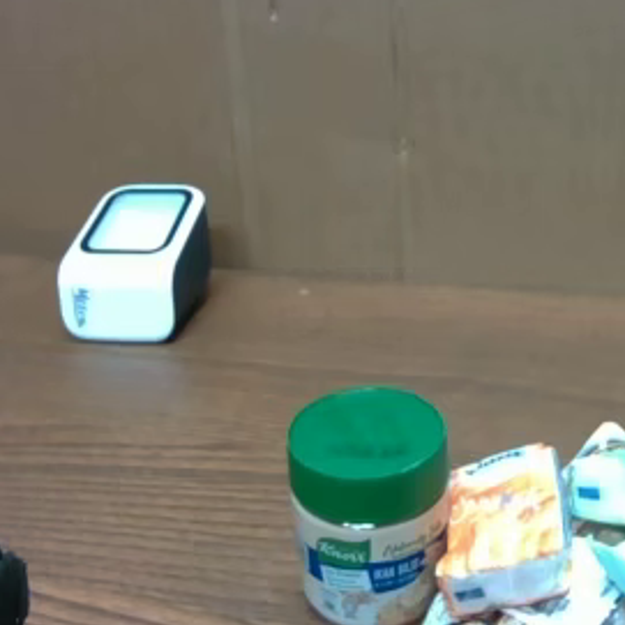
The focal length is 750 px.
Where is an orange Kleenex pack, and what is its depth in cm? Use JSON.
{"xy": [503, 563], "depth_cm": 28.3}
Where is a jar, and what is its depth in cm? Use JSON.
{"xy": [365, 437], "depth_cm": 30.1}
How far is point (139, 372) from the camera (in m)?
0.521
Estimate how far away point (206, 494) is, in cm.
40.0
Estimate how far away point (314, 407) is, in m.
0.319
